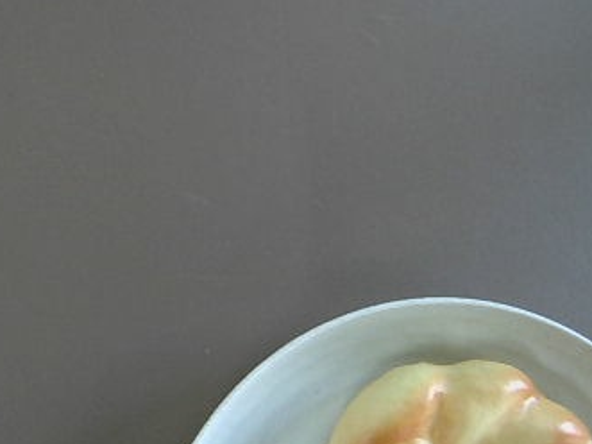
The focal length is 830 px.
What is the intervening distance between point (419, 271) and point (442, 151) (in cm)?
4.6

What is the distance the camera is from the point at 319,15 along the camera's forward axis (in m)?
0.314

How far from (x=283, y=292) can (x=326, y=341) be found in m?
0.030

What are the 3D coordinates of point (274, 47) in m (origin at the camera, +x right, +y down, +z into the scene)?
(-0.008, -0.065, 0.308)

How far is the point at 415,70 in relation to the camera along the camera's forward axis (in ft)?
1.053

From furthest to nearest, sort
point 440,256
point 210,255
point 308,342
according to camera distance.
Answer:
point 440,256 > point 210,255 > point 308,342

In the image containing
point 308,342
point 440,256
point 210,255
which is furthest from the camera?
point 440,256

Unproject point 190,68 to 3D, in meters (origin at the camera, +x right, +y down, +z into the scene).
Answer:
(-0.038, -0.056, 0.299)

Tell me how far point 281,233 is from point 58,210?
3.13 inches

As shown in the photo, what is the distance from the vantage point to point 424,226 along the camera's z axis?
1.030 feet

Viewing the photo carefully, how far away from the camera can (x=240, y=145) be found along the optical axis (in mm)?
300

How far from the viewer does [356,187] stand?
0.309 metres

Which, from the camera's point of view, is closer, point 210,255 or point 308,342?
point 308,342

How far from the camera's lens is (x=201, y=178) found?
0.295 metres

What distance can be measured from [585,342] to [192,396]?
13.4cm

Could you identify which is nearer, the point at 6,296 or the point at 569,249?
the point at 6,296

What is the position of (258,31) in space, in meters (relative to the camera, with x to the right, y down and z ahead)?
(-0.014, -0.071, 0.308)

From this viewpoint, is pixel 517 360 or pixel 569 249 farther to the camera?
pixel 569 249

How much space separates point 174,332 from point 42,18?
121 mm

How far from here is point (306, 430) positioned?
287 mm

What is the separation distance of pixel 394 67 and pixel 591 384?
133 millimetres

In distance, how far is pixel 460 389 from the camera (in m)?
0.278

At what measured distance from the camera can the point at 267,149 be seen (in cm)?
30.2
